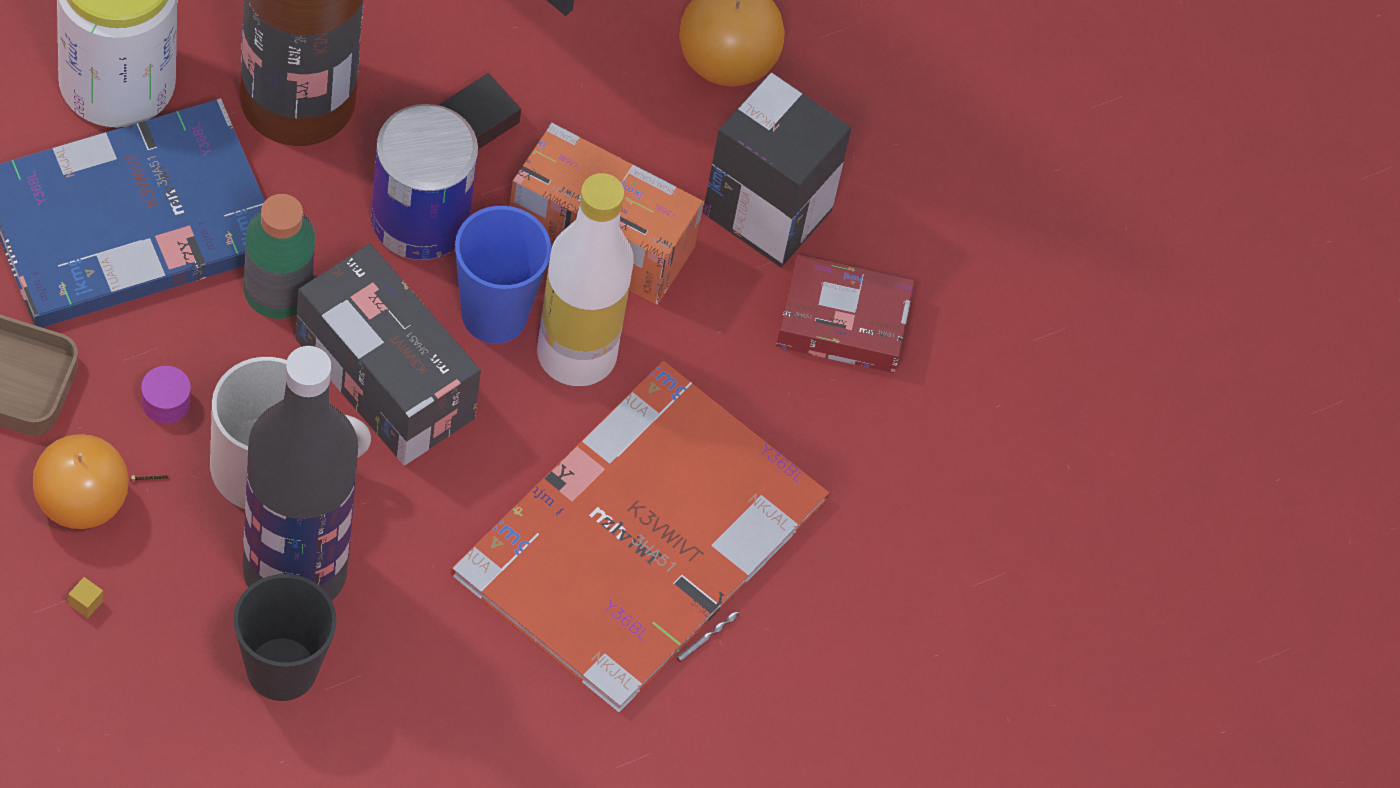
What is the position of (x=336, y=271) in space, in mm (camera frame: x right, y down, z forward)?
(-265, -89, 3761)

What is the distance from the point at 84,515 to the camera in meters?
3.69

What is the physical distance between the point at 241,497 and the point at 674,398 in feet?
1.08

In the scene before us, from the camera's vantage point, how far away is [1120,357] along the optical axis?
3881 mm

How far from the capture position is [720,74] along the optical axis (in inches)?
154.29

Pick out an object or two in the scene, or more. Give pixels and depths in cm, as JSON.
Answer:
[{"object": "bottle", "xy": [587, 288], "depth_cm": 369.9}, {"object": "cup", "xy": [284, 634], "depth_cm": 369.1}]

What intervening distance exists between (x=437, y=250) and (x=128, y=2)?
29.6 cm

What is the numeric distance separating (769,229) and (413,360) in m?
0.30

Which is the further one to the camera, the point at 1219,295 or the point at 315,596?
the point at 1219,295

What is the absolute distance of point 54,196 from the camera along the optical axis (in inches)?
150.91

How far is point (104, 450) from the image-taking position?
369.3 cm

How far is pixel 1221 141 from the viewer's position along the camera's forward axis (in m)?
3.98

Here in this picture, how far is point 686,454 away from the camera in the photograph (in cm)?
379.0

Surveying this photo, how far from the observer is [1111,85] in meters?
4.00

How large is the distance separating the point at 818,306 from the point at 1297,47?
0.47 metres

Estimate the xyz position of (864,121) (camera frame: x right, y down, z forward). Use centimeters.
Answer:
(12.6, -20.9, 395.9)
